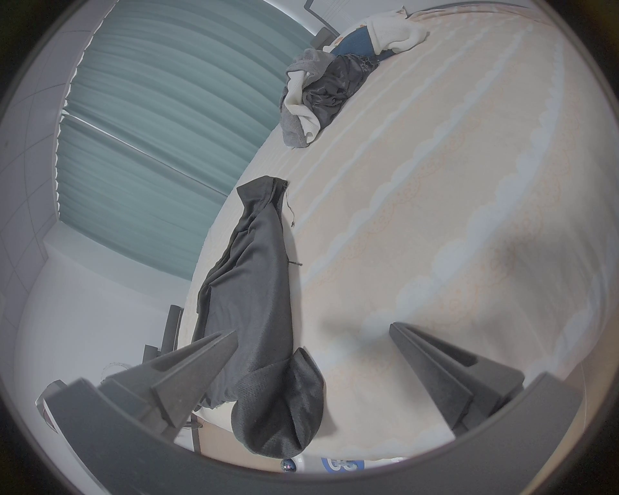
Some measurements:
[request] Is it the case that the spot at pixel [183, 188] lies farther from the camera than the spot at pixel [271, 382]? Answer yes or no.
[reply] yes
[request] So how far away from us is the spot at pixel [264, 339] in this picture in cm? Digits only.
[reply] 12.3
[request] How far is it from the spot at pixel [413, 247] over to the spot at pixel [236, 111] in cm? Digits only.
[reply] 168.2
